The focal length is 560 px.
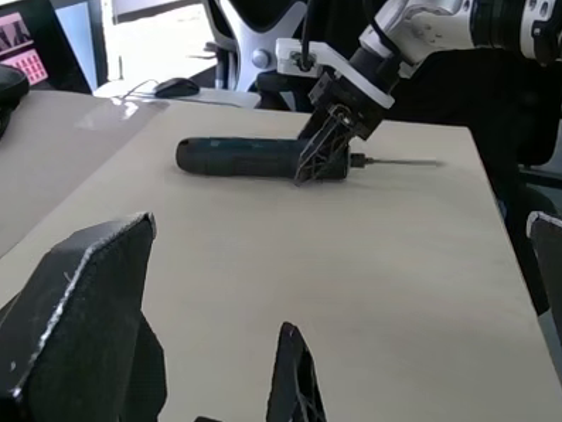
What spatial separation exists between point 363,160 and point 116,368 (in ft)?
1.607

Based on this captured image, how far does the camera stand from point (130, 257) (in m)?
0.089

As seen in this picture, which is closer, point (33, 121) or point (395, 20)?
point (395, 20)

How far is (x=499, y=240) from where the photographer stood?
45.3 cm

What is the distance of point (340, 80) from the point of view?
0.503m

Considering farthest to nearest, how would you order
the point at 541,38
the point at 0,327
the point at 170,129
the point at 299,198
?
the point at 170,129, the point at 299,198, the point at 541,38, the point at 0,327

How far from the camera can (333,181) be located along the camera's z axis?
0.537m

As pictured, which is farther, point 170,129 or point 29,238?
point 170,129

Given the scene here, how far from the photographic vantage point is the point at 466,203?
50.2 centimetres

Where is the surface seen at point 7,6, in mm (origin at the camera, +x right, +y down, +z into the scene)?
(-497, -373, 1020)

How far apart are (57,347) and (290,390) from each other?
9.9 cm

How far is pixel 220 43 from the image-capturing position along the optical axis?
1568mm

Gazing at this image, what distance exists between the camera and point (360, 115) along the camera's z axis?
0.510 meters

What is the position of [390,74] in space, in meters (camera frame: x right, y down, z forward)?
(0.098, -0.123, 0.497)

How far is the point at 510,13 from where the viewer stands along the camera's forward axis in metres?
0.399

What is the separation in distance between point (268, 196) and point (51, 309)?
0.447 m

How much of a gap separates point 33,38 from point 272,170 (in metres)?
0.757

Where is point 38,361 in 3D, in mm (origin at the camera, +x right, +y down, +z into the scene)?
(-26, 16, 62)

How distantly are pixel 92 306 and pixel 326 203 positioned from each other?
0.431 metres

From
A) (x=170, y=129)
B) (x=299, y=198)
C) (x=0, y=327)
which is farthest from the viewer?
(x=170, y=129)

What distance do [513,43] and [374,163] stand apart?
0.199 metres

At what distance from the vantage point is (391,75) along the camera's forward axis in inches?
19.64

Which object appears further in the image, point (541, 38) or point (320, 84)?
point (320, 84)
